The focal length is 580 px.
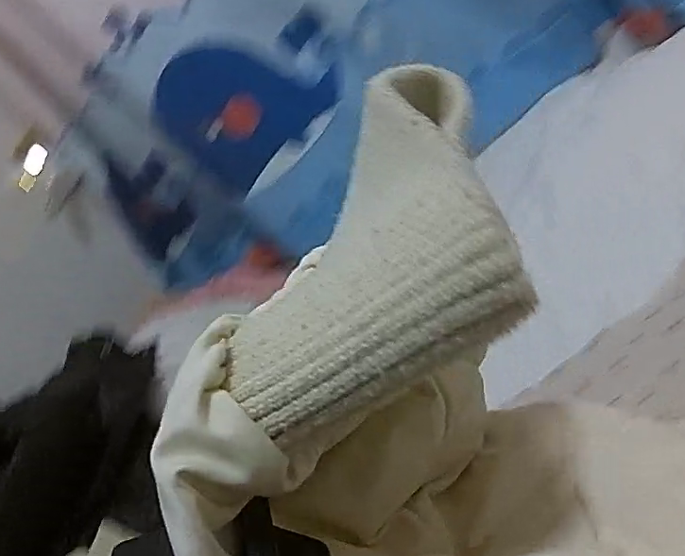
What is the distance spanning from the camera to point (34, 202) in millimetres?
1125

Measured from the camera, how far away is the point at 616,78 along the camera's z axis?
2.023 ft

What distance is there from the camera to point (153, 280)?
106.5 centimetres

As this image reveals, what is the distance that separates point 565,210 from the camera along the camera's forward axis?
569mm

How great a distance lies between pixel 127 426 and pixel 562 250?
23.50 inches

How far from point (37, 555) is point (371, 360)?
0.774 metres

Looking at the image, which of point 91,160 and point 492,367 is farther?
point 91,160

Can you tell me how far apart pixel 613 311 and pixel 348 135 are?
0.514 m

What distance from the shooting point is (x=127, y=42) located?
2.698 ft

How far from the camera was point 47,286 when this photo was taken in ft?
3.954

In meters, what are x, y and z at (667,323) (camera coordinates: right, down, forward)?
(0.256, 0.026, 0.399)

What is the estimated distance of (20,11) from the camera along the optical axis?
0.819m

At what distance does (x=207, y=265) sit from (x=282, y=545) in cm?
100.9

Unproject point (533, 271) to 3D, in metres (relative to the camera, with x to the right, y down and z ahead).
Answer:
(0.192, -0.010, 0.560)

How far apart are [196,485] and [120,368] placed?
0.744 meters

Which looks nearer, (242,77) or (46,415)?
(46,415)

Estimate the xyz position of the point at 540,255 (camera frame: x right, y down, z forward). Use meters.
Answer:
(0.202, -0.026, 0.564)

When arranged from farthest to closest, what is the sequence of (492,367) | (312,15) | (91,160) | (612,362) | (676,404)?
(91,160) → (312,15) → (492,367) → (612,362) → (676,404)

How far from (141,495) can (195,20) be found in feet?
2.277

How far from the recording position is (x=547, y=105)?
0.707m

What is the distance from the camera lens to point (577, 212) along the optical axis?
0.556 meters

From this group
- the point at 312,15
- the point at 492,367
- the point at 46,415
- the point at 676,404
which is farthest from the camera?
the point at 312,15

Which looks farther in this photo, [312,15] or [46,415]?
[312,15]
